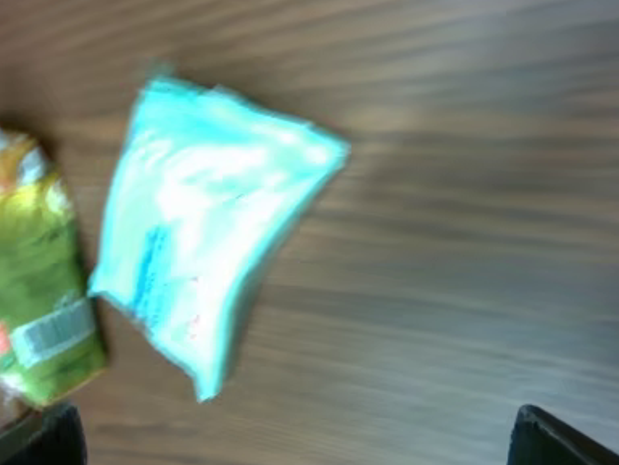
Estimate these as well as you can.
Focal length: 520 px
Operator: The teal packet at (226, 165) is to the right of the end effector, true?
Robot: No
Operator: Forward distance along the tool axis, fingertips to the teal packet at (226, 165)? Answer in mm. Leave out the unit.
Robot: 107
